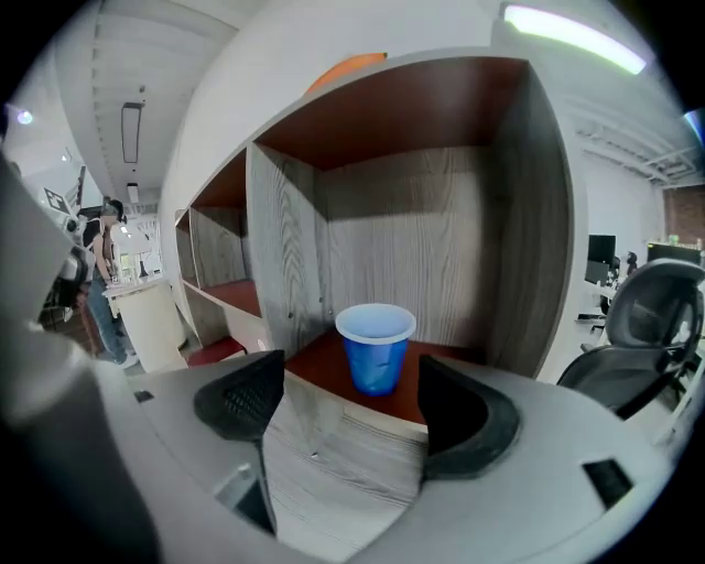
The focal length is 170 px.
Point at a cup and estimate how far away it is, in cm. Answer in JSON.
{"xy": [377, 346], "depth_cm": 12.2}
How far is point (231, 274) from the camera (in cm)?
39.7
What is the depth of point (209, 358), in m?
0.496
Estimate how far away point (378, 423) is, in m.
0.304
